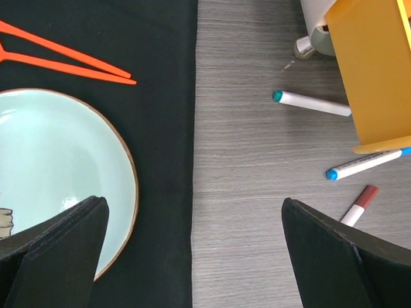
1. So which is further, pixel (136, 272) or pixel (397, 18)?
pixel (136, 272)
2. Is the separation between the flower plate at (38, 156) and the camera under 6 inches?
nope
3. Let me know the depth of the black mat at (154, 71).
12.7 inches
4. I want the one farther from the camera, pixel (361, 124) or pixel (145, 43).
pixel (145, 43)
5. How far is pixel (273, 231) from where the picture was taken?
13.1 inches
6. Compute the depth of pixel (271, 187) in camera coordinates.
13.3 inches
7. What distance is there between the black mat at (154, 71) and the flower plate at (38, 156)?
5.7 inches
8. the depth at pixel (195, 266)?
12.4 inches
